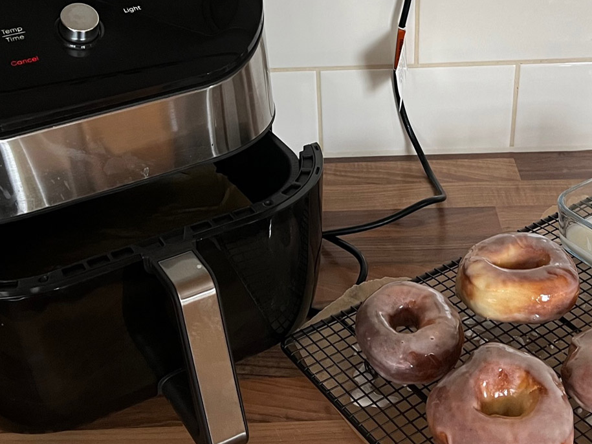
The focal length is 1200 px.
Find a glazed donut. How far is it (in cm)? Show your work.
Location: (502, 415)
Opposite edges: (433, 391), (570, 439)
Span in pixels = sqrt((570 - 433)^2 + (439 - 391)^2) = 145 px
Actual span ≈ 9.0 cm
Distance = focal length * actual span / span in pixels = 1200 * 9.0 / 145 = 74.5 cm
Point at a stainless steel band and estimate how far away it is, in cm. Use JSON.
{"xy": [60, 153], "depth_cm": 74.6}
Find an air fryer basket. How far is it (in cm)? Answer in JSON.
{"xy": [123, 293], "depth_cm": 75.8}
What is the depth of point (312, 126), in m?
1.159
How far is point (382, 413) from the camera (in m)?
0.805
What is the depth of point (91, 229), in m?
0.849
